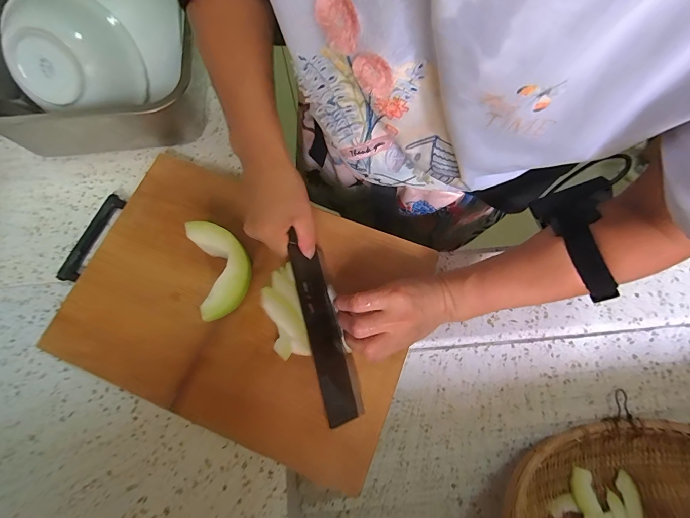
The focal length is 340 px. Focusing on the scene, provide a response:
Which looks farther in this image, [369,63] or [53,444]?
[53,444]

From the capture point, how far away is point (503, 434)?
44.5 centimetres

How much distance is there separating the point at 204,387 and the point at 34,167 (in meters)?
0.414

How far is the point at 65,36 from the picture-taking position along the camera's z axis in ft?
1.343

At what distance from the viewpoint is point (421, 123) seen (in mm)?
282

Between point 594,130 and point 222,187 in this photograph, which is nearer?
point 594,130

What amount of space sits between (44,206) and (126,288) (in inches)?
7.75

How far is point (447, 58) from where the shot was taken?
18.8 cm

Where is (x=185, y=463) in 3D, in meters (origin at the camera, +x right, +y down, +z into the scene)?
(-0.172, 0.221, 0.367)

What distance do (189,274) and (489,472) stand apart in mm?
468

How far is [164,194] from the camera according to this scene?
0.453 m

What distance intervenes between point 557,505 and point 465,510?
114 millimetres

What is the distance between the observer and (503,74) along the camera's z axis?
182 mm

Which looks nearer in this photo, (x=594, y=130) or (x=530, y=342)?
(x=594, y=130)

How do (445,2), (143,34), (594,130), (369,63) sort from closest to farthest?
(445,2)
(594,130)
(369,63)
(143,34)

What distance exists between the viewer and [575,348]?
16.53 inches

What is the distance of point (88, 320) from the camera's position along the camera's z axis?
391 millimetres

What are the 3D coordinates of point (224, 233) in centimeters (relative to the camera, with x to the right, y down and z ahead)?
(-13.3, -2.8, 37.4)

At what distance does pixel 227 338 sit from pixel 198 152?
0.275 metres

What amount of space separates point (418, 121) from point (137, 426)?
43.0 centimetres

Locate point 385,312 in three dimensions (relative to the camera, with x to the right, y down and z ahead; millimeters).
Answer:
(39, 52, 326)

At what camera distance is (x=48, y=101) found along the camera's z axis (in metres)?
0.418

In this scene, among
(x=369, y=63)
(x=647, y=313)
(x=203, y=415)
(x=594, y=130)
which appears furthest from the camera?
(x=647, y=313)
